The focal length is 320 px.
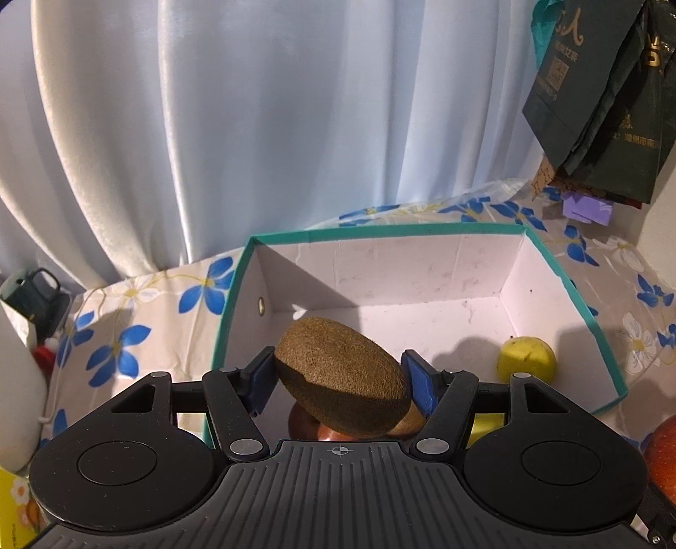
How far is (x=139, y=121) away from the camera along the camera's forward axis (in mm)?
276

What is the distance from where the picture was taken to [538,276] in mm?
273

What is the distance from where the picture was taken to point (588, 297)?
34.3 cm

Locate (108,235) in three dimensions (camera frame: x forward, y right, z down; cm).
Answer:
(34.2, -30.9, -6.0)

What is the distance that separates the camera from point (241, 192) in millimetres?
400

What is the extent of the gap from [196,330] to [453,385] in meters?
0.32

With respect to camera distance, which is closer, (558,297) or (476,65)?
(558,297)

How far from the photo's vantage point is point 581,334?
205 mm

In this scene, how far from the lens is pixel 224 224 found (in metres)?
0.42

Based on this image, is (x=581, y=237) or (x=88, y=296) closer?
(x=88, y=296)

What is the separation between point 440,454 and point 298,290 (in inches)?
11.21

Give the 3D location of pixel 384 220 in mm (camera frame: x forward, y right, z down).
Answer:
(484, 72, -92)

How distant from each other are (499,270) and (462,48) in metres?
0.32

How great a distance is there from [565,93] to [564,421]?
0.42 meters

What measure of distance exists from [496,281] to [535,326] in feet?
0.25

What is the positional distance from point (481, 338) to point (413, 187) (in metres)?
0.29

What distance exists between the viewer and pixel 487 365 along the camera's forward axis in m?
0.29

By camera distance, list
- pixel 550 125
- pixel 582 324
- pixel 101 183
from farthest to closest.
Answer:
pixel 550 125 > pixel 101 183 > pixel 582 324

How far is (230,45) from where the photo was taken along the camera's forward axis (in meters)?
0.26

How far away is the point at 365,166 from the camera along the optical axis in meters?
0.46

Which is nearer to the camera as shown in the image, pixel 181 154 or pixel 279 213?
pixel 181 154

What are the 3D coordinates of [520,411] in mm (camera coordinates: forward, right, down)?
(68, 48, 35)

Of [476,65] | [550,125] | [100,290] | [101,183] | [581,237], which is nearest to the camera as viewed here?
[101,183]
